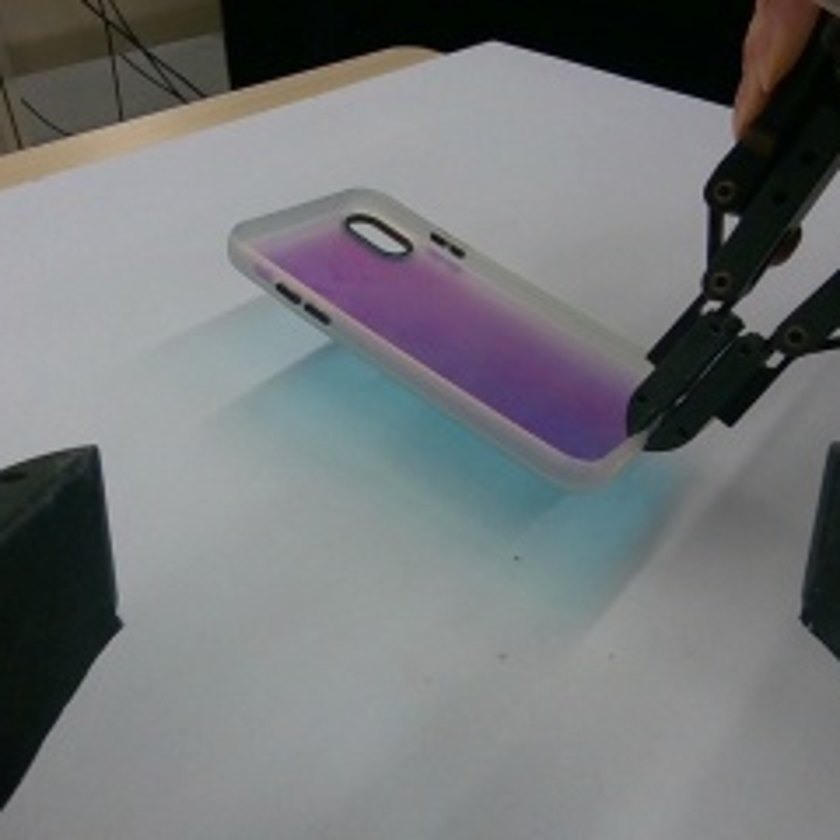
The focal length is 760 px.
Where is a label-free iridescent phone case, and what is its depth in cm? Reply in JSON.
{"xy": [449, 337], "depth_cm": 24.9}
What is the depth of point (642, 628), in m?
0.22
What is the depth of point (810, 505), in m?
0.26
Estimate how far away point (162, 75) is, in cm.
167.2
